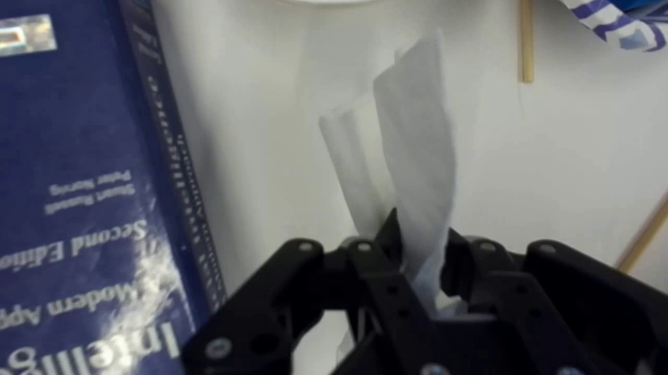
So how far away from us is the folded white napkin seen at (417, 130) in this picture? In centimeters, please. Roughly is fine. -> Around 14cm.
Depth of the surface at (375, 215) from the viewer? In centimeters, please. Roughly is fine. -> The camera is 17cm from the surface at (375, 215).
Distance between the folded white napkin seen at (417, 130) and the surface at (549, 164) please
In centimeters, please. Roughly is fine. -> approx 12cm
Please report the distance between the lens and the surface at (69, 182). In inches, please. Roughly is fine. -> The camera is 6in from the surface at (69, 182).
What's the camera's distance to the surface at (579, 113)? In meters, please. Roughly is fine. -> The camera is 0.22m from the surface at (579, 113).
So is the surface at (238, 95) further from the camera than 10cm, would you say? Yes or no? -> yes
